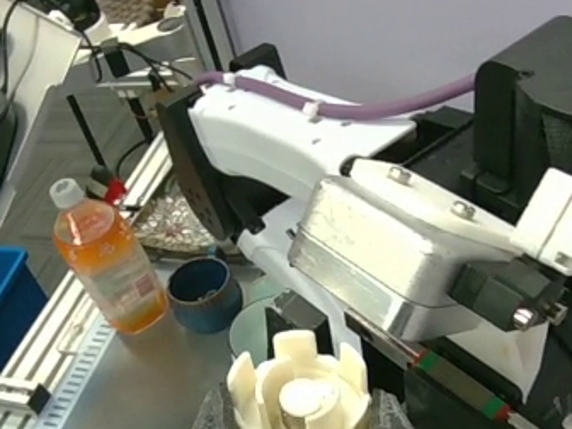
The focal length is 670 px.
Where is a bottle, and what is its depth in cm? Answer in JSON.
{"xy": [97, 245], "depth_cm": 72.0}
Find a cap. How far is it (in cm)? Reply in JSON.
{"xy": [302, 404], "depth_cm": 13.6}
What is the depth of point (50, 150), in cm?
259.9
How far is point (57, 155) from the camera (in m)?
2.555
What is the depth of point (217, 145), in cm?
42.6
